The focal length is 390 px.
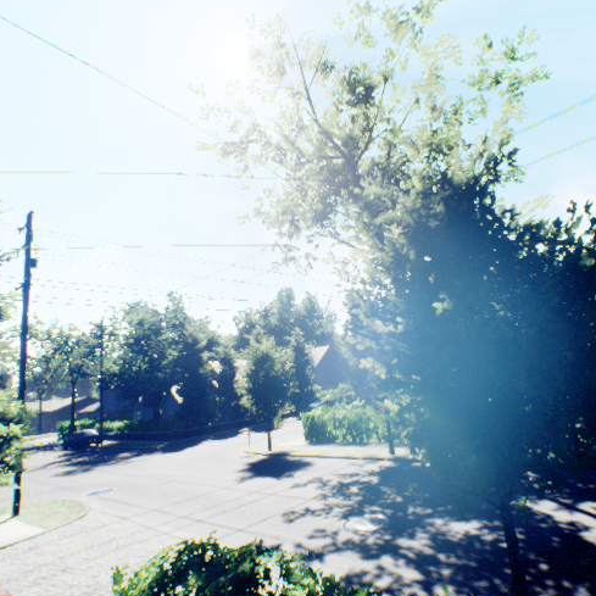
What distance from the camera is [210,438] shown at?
109 ft

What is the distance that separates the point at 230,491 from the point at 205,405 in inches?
966

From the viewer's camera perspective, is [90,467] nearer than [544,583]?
No

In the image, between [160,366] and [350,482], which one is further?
[160,366]

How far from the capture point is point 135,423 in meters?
41.5

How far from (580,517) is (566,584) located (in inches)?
118

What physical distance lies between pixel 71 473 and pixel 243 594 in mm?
24548

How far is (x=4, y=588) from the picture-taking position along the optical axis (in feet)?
28.4

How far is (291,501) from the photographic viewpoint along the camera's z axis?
1203 cm

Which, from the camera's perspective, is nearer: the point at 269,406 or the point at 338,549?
the point at 338,549

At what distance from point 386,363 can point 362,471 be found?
445cm

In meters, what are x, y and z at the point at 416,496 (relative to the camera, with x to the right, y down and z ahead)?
(3.40, 5.66, 10.85)

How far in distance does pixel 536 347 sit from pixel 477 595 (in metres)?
4.49

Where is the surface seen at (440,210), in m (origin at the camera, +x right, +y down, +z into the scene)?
(1.83, -1.12, 4.87)

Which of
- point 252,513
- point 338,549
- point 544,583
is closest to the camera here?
point 544,583

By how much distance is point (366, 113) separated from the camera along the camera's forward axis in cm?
2053

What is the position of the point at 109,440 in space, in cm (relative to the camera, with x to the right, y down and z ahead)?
(-2014, 1537, 4334)

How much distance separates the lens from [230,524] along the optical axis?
10627 millimetres

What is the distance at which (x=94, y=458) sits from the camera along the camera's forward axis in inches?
1155

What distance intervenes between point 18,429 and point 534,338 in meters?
13.9

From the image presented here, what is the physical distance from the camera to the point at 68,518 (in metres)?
13.2

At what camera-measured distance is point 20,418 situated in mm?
13156

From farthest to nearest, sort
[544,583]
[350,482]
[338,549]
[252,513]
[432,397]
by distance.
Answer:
1. [350,482]
2. [252,513]
3. [338,549]
4. [544,583]
5. [432,397]
